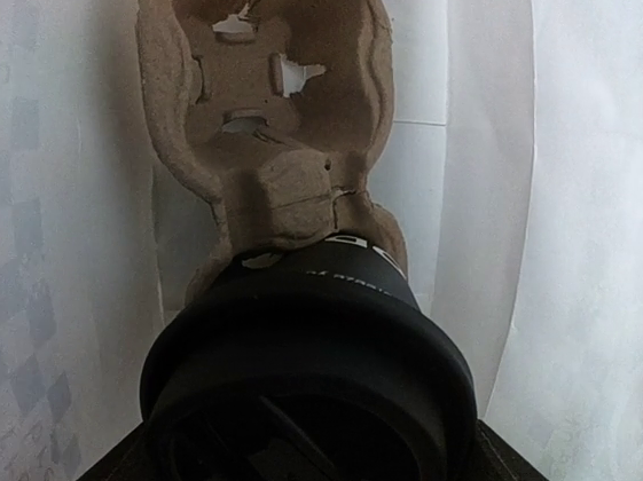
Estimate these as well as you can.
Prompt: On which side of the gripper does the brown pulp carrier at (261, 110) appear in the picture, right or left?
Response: left

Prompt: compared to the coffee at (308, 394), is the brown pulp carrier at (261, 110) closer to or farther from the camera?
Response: farther

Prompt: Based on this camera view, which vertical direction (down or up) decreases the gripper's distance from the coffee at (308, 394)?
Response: up

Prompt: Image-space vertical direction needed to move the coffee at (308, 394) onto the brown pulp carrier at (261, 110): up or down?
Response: up

